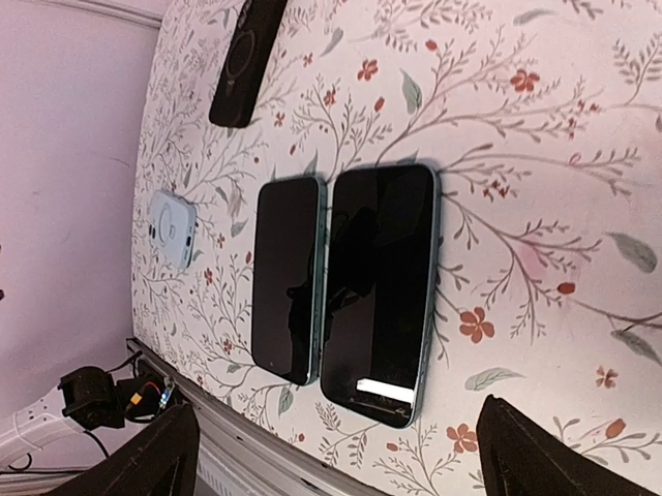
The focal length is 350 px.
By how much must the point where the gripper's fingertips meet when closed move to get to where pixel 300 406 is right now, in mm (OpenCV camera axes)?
(-26, 69, 155)

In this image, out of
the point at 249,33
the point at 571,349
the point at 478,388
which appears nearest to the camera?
the point at 571,349

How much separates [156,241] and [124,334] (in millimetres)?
335

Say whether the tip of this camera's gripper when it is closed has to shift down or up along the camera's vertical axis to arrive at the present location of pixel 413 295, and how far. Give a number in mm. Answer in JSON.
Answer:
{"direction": "up", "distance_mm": 27}

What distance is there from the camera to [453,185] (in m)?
0.171

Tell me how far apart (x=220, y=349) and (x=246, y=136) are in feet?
0.689

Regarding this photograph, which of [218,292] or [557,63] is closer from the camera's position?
[557,63]

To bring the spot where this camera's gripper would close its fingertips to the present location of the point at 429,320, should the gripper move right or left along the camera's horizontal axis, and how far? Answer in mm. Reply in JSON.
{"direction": "right", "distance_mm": 49}

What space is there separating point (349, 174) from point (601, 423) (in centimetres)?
19.1

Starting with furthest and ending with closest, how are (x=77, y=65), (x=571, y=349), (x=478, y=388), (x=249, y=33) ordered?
(x=77, y=65), (x=249, y=33), (x=478, y=388), (x=571, y=349)

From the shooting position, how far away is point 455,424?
0.535 ft

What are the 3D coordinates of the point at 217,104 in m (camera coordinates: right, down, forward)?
(-0.119, -0.147, 0.332)

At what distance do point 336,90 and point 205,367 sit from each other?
12.31 inches

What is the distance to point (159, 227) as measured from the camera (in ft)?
1.443

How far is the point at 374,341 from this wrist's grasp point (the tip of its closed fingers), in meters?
0.101

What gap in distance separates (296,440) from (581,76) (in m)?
0.303

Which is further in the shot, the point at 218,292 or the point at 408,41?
the point at 218,292

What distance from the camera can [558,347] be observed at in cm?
13.1

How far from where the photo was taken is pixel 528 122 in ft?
0.466

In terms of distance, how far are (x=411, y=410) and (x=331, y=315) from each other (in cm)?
7.6

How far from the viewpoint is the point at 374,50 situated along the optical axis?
20.7 cm

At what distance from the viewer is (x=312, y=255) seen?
0.230 metres

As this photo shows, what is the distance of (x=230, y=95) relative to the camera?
314 mm

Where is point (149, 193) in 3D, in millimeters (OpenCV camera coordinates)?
(-302, -87, 523)

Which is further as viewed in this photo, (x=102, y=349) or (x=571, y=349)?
(x=102, y=349)

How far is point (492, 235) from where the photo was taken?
156mm

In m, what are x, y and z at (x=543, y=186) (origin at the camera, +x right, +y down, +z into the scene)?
(0.095, -0.027, 0.138)
